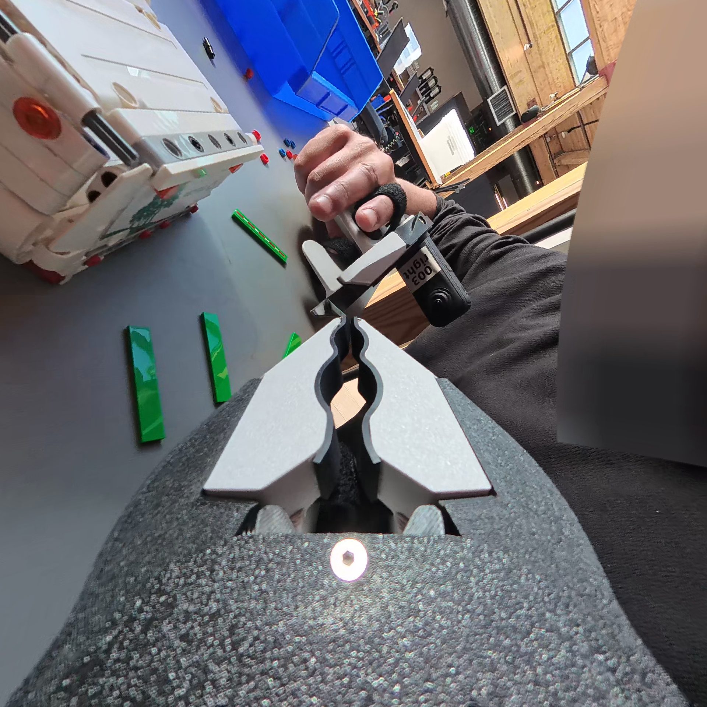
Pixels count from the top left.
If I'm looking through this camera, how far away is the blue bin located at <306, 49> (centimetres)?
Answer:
30.2 cm.
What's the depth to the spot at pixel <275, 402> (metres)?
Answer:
0.087 m.
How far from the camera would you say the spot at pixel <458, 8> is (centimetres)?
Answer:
488.2 cm.
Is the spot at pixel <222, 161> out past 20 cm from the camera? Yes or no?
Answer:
No.
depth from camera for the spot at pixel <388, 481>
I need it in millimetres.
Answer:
70 mm.
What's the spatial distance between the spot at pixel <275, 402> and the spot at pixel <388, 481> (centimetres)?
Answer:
3.9 cm.
